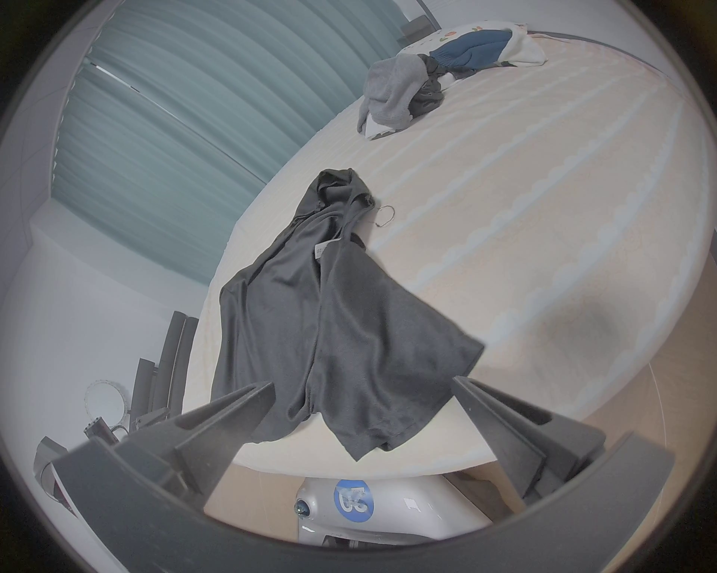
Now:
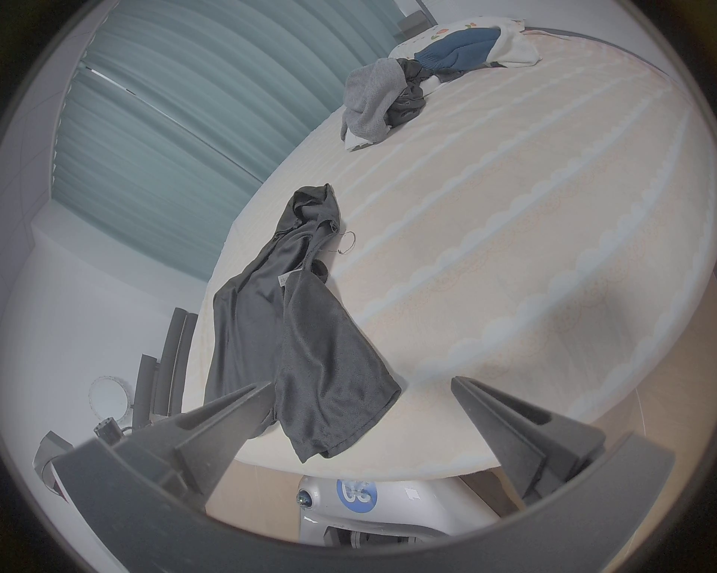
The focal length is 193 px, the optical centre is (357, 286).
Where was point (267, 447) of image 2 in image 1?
[294, 448]
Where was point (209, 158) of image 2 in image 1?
[212, 158]
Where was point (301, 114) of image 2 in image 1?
[306, 115]
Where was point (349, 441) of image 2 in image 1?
[420, 424]
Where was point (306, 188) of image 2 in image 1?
[331, 170]
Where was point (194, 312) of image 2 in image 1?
[194, 316]
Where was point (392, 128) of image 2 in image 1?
[414, 117]
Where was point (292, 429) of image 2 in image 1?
[338, 420]
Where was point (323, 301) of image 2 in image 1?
[368, 271]
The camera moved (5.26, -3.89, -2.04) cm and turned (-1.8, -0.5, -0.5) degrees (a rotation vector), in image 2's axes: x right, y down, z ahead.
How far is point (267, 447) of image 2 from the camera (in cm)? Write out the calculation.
In image 1: (294, 448)
Lens distortion: too large to triangulate
Depth: about 20.1 cm
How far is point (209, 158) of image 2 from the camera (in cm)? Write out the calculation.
In image 1: (212, 158)
Lens distortion: too large to triangulate
Depth: about 110.9 cm
